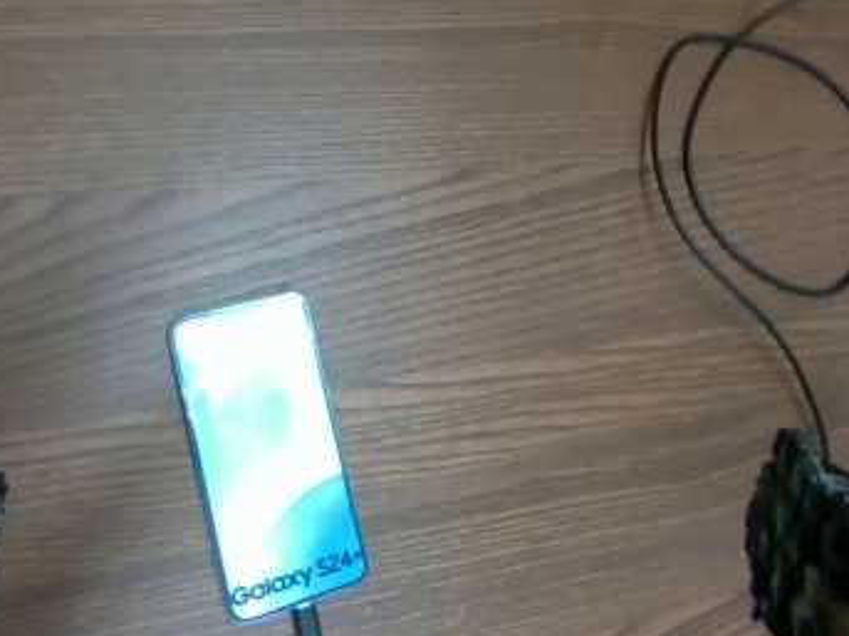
**Approach-axis distance from fingertips to the phone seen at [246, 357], please. Report lengths in mm. Leave out the unit.**
282

**Quick one: is the phone leftward of the tool tip?**
Yes.

